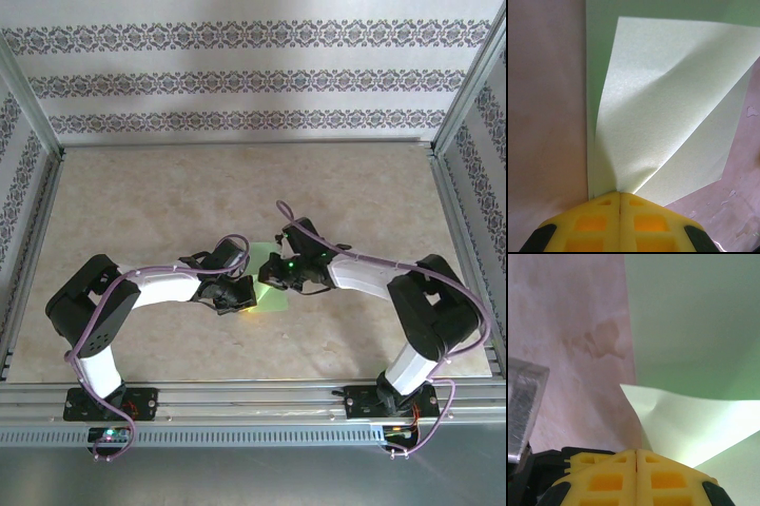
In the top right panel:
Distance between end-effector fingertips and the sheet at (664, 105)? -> The sheet at (664, 105) is 4.8 cm away.
